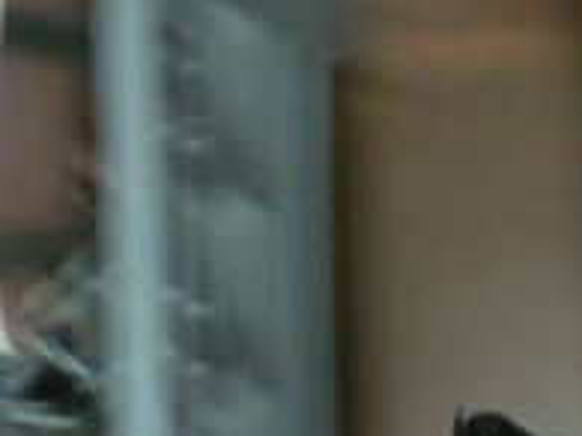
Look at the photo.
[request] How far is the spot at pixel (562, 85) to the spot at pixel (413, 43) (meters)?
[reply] 0.039m.
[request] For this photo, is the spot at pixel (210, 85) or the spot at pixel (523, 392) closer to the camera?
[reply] The spot at pixel (210, 85).
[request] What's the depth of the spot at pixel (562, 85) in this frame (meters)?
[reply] 0.244m.
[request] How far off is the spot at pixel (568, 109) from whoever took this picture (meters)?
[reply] 0.244m.
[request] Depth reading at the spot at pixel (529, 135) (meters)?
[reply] 0.248m.
